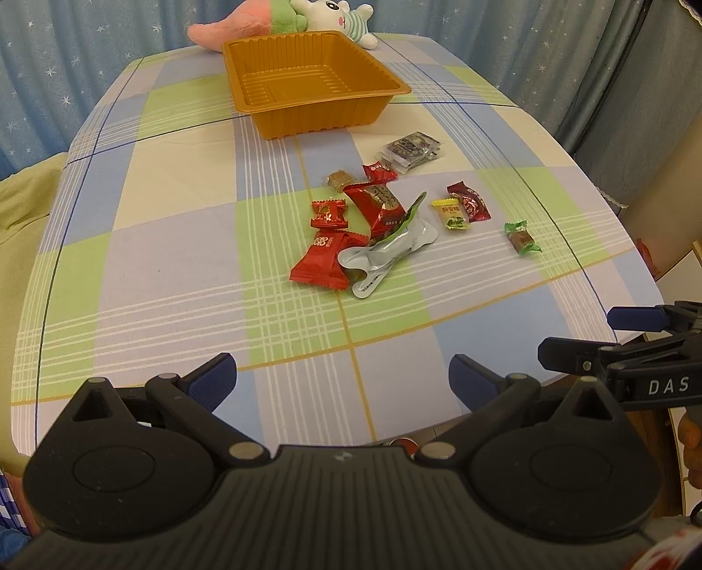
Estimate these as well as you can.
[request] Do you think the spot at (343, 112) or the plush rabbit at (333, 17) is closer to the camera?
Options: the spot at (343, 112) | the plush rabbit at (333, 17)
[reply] the spot at (343, 112)
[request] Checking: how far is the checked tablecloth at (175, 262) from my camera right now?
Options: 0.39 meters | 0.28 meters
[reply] 0.28 meters
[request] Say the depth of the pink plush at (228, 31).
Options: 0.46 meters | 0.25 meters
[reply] 0.46 meters
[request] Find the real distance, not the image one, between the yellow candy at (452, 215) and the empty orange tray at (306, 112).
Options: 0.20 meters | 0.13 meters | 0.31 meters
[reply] 0.20 meters
